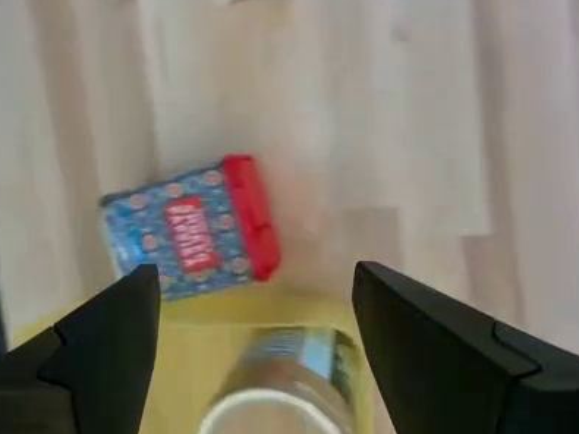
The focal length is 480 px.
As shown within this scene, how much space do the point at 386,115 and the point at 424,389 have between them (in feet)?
0.637

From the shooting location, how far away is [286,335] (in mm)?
216

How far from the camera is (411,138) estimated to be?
260 mm

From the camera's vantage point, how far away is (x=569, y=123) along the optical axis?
249mm

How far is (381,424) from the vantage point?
0.284 metres

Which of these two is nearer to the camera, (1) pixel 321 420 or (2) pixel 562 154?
(1) pixel 321 420

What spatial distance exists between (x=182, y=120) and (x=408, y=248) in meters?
0.147

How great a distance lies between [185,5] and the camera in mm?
268

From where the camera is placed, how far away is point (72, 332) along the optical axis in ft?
0.225

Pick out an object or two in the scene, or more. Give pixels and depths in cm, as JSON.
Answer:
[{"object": "red tin", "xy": [192, 229], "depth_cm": 23.7}, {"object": "round can", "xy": [260, 386], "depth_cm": 17.6}]

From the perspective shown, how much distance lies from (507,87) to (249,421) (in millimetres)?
199

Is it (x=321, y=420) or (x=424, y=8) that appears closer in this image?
(x=321, y=420)

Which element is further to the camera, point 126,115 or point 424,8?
point 126,115

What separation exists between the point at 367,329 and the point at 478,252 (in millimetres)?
169

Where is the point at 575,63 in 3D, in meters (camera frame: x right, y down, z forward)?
(0.134, -0.073, 0.245)

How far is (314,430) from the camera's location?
17.2cm

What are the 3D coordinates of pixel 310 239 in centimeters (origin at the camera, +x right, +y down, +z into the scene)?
(1.0, 1.3, 27.6)

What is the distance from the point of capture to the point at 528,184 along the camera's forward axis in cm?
25.5
